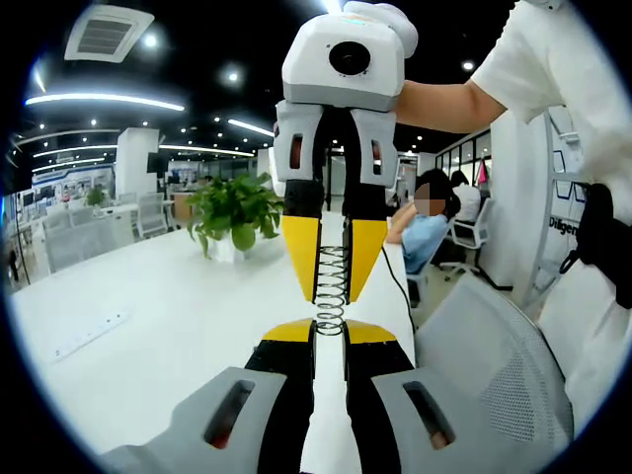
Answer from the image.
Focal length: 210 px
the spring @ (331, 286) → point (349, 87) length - 118 mm
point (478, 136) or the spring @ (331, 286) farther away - point (478, 136)
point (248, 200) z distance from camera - 576 mm
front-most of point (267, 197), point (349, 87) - point (349, 87)
